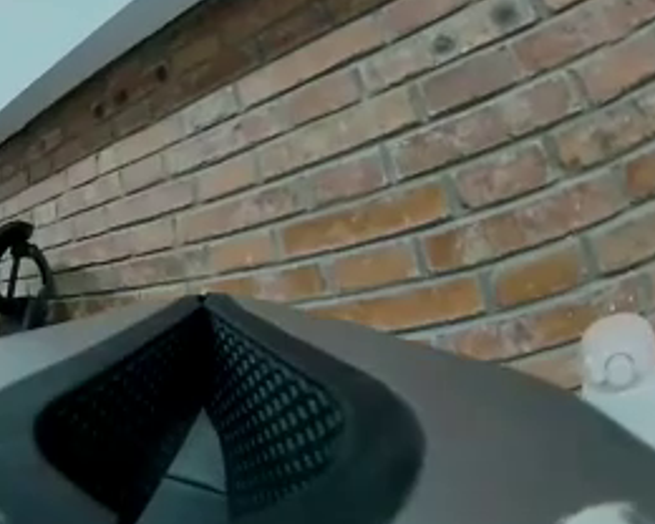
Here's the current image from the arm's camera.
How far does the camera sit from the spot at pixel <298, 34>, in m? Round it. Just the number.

0.46

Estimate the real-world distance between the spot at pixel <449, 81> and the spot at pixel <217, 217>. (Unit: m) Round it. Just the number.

0.37

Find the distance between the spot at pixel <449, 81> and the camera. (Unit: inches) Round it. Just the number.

16

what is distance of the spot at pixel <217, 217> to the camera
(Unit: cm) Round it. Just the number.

56

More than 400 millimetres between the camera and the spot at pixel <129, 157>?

yes

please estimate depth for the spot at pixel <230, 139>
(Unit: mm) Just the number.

529

